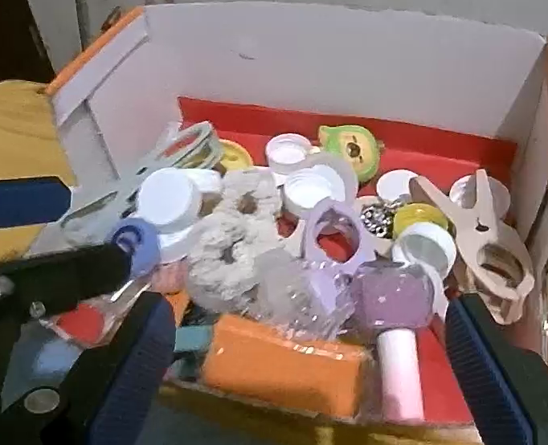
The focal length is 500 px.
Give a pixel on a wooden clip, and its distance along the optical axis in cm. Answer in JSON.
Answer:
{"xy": [488, 232], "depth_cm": 24.5}

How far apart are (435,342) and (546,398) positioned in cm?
17.6

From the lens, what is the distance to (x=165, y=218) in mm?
240

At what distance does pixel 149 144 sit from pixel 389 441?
266 mm

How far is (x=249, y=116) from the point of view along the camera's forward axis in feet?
1.188

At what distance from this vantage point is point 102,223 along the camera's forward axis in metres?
0.259

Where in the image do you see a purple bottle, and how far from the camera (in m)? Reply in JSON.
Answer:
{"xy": [394, 303], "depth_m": 0.215}

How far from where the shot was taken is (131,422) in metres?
0.088

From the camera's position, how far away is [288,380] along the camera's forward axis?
201 millimetres

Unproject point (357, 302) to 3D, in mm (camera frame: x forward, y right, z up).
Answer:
(219, 37, -36)

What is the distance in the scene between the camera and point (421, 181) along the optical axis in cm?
28.6

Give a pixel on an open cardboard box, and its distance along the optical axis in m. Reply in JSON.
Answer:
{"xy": [349, 54], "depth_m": 0.303}

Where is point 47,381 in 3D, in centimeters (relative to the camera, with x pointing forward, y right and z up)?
(25.8, -13.2, -9.5)

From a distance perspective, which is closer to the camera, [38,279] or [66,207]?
[38,279]

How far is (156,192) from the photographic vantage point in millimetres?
245

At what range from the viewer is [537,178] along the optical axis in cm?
24.7

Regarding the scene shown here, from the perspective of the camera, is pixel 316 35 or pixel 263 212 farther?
pixel 316 35

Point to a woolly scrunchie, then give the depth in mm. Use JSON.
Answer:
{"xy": [230, 239], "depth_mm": 242}

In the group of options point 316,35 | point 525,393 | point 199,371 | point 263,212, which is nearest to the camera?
point 525,393

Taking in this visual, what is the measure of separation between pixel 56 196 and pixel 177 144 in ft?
0.442

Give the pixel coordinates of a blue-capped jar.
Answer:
(137,244)

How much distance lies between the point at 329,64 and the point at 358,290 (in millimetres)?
163
